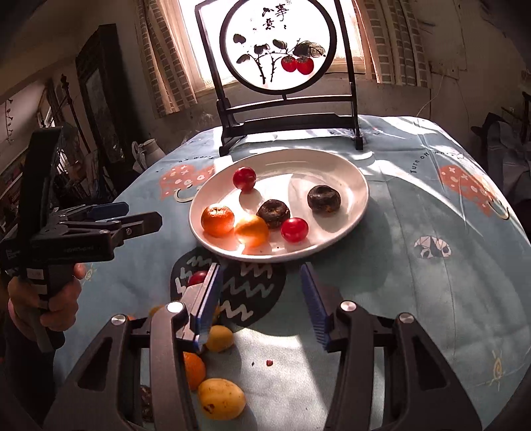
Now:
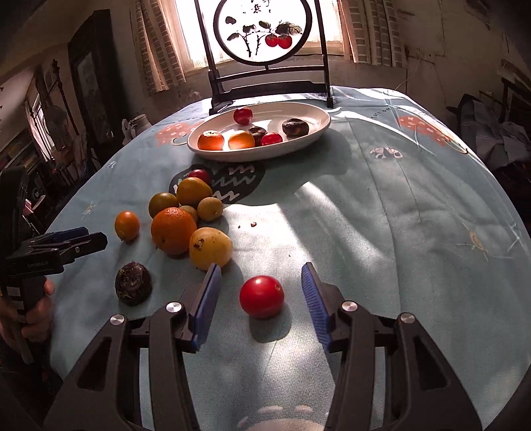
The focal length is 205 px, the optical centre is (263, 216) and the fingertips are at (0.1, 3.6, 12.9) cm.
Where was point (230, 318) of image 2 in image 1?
out of view
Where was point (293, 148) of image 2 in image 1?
[322, 248]
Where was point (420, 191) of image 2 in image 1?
[463, 316]
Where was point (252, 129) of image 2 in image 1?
[268, 204]
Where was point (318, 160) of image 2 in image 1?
[353, 260]
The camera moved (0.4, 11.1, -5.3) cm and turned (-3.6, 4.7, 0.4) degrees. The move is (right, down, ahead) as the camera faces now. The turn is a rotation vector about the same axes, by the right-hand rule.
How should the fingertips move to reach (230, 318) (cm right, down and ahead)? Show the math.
In image 1: out of view, so can't triangulate
Depth by eye ~ 13.7 cm
Right of the camera ~ -2.4 cm
Down from the camera ~ 7.6 cm
Offset = (right, down, depth) - fingertips = (-2.4, 7.6, 13.7) - (0.1, 3.6, 12.9) = (-2.5, 4.0, 0.8) cm
Would closing now pinch that exact spot? no
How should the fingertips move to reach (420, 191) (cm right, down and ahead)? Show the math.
In image 1: (463, 316)
Lens distortion: too large to triangulate
Depth by eye ~ 17.6 cm
Right of the camera ~ 17.4 cm
Down from the camera ~ -2.8 cm
Offset = (right, down, depth) - fingertips = (17.4, -2.8, 17.6) - (0.1, 3.6, 12.9) = (17.3, -6.4, 4.7) cm
Would closing now pinch that exact spot? no
